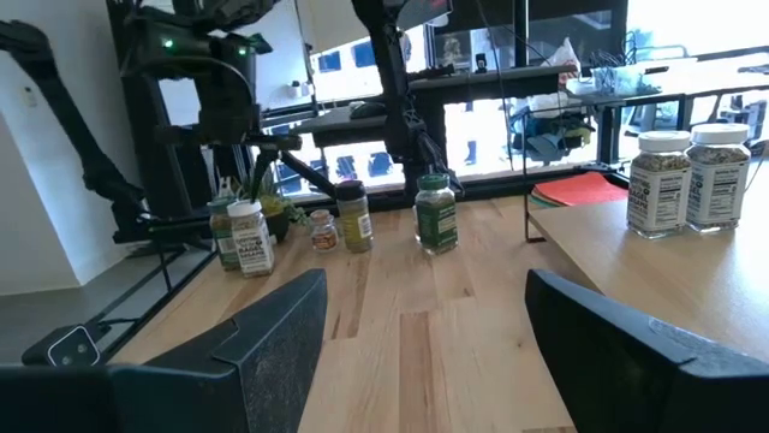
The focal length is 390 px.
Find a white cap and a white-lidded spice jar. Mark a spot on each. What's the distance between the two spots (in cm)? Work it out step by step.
White cap: pixel (657, 140), depth ≈ 38.8 cm
White-lidded spice jar: pixel (249, 223), depth ≈ 54.5 cm
Offset in the image plane ≈ 47.4 cm
Depth offset = 54.5 - 38.8 = 15.7 cm
Straight-line distance = sqrt(offset in the image plane^2 + depth offset^2) = sqrt(47.4^2 + 15.7^2) = 49.9 cm
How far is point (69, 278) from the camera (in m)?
2.520
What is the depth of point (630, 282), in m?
0.350
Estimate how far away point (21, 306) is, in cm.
235.6
